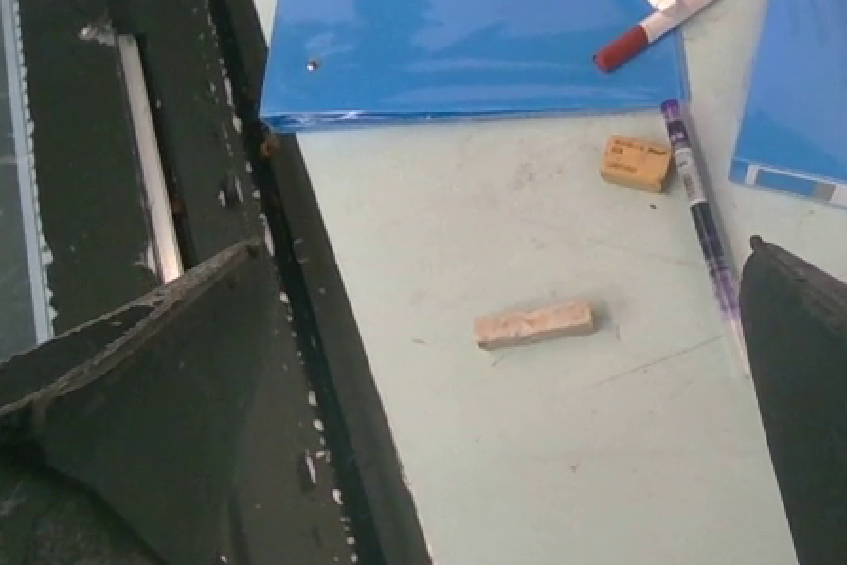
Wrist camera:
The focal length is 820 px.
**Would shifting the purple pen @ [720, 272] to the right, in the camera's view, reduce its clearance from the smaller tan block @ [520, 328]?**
no

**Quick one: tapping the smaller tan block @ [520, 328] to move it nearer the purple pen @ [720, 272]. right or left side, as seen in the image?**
left

